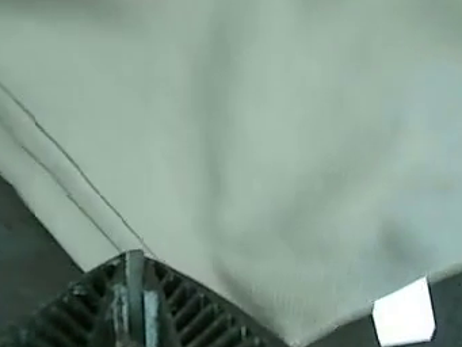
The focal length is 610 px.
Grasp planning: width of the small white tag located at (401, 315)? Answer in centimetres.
1.9 cm.

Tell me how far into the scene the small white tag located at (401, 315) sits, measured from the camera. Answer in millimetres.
197 mm.

